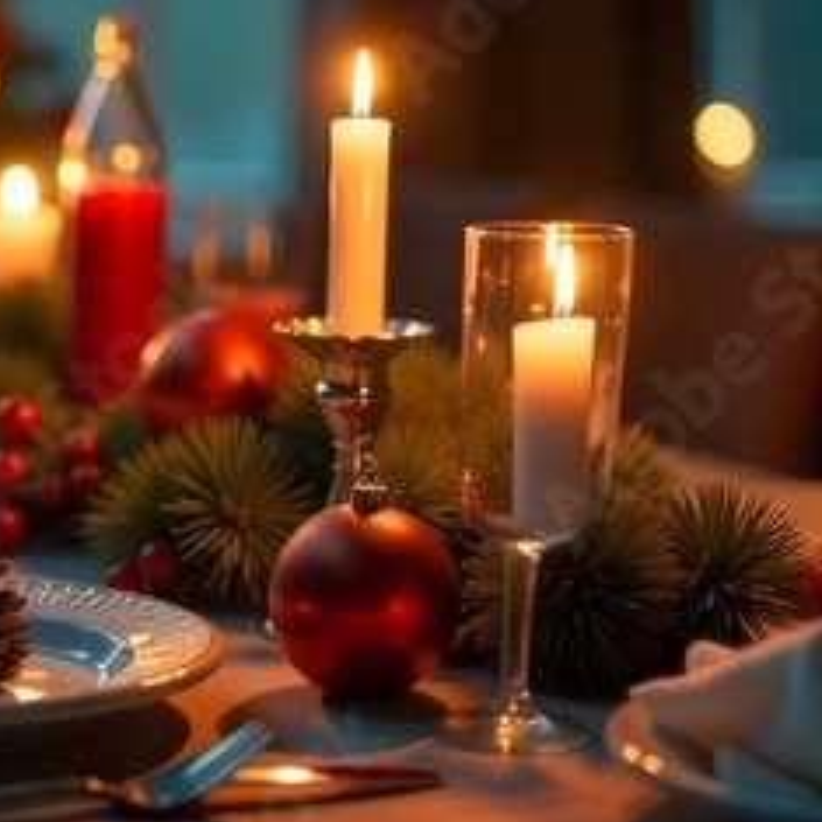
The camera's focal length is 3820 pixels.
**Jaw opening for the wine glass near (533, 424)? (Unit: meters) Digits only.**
0.056

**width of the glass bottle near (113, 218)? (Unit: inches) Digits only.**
2.1

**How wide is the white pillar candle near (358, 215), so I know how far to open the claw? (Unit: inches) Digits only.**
0.9

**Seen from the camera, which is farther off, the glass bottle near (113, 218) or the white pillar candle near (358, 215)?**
glass bottle

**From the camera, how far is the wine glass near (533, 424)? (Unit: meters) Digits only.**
1.451

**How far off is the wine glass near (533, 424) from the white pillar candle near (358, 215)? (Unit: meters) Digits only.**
0.203

